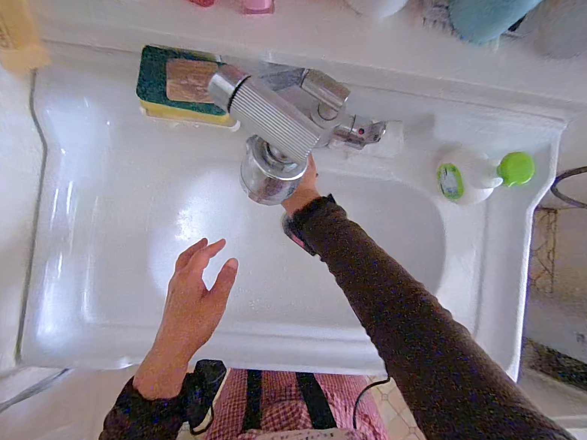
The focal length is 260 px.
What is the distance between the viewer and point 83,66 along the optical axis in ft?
1.214

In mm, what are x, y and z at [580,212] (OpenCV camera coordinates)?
(1093, -29, 995)

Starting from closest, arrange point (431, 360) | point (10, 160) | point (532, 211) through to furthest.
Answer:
point (431, 360) → point (10, 160) → point (532, 211)

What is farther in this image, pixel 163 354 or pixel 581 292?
pixel 581 292

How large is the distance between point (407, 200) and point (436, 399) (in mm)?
359

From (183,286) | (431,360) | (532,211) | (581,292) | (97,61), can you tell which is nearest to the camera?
(431,360)

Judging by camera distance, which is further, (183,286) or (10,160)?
(10,160)

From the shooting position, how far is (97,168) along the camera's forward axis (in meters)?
0.412

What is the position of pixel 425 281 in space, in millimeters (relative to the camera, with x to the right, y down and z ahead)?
(267, 124, 529)

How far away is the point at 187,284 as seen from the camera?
0.305 meters

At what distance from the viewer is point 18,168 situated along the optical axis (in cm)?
34.4

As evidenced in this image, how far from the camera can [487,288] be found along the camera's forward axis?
0.482 metres

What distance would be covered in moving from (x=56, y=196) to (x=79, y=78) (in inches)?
6.84

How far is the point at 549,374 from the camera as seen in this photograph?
125.0 centimetres

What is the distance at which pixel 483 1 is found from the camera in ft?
0.589

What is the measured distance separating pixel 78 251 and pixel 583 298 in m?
1.805

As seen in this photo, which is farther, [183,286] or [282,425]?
[282,425]

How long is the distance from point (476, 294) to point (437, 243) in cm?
11.8

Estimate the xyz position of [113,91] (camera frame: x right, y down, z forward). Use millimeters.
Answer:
(-277, -197, 402)

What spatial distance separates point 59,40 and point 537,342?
191.0cm

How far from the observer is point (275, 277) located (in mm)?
498

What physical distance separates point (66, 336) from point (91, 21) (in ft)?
1.470

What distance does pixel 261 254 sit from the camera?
19.94 inches
